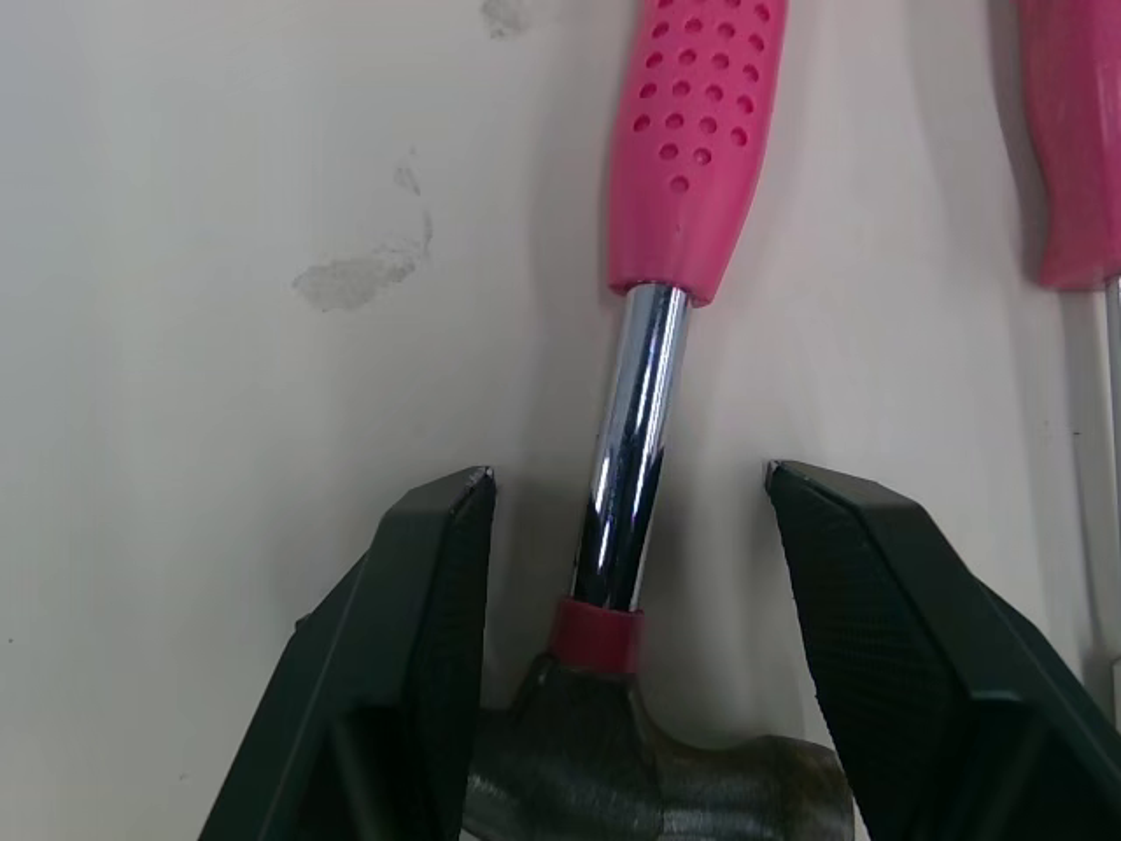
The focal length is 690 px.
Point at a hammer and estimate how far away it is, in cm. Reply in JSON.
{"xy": [573, 763], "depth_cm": 8.8}
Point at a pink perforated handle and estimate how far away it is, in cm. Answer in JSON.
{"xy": [703, 77], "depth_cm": 9.6}
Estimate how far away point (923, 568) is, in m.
0.067
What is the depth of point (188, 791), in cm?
9.4
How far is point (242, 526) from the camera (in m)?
0.098
